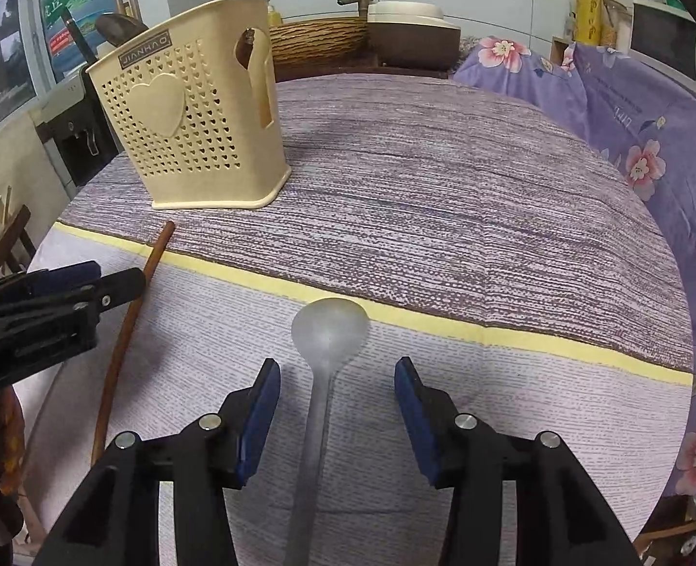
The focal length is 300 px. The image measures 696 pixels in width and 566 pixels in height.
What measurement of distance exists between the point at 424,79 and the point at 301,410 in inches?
22.99

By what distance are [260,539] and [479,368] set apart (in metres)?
0.12

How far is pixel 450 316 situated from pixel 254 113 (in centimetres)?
17.2

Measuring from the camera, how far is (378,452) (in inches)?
4.10

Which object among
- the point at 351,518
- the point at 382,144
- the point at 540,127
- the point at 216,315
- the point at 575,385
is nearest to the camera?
the point at 351,518

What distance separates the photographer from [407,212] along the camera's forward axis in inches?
7.79

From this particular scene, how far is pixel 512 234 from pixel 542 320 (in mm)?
69

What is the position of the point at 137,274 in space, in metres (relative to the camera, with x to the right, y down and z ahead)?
(-0.123, -0.006, 0.143)

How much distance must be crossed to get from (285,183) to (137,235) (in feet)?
0.45

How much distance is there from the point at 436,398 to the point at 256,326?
9.7 cm

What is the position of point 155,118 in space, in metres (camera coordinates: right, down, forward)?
(-0.134, -0.118, 0.154)

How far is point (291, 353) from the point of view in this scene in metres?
0.14

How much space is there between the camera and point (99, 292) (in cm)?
10.9

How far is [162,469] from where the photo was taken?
2.27 inches

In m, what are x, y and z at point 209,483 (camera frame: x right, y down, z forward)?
(-0.031, 0.045, 0.051)

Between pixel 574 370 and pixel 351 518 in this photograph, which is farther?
pixel 574 370

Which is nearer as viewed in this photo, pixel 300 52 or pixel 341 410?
pixel 341 410

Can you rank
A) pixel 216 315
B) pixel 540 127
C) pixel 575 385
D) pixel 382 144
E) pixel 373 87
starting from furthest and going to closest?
pixel 373 87, pixel 540 127, pixel 382 144, pixel 216 315, pixel 575 385

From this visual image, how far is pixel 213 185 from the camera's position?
20.4 cm

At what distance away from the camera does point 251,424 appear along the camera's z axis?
76mm

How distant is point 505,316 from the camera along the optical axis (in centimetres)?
13.9

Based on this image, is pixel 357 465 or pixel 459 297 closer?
pixel 357 465

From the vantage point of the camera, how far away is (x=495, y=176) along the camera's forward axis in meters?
0.23
